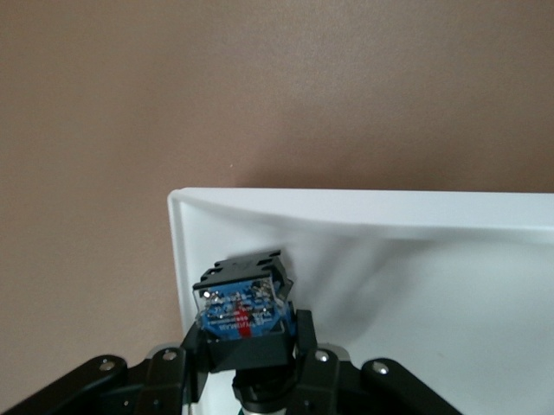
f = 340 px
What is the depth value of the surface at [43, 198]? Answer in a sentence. Along the camera's viewing axis, the surface at [43, 198] is 0.263 m out.
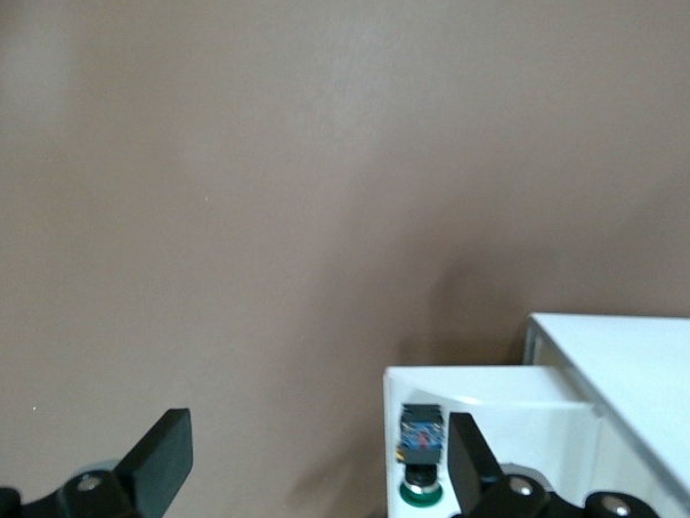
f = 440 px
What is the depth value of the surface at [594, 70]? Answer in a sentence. Along the camera's viewing axis, the surface at [594, 70] is 0.370 m out.
